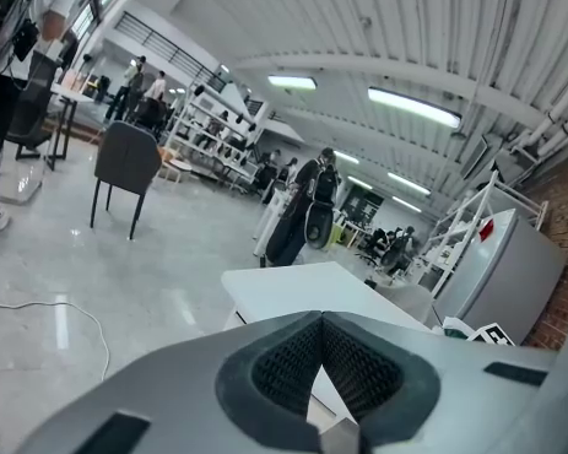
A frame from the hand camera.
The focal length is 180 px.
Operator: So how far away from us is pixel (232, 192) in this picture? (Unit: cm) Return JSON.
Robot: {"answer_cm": 463.4}
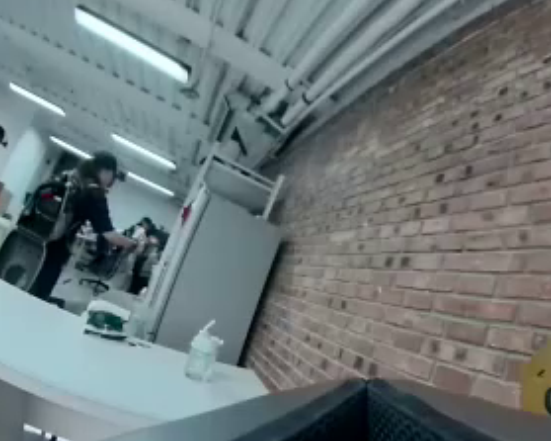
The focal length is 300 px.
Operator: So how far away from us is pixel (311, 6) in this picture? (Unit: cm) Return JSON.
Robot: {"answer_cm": 187.1}
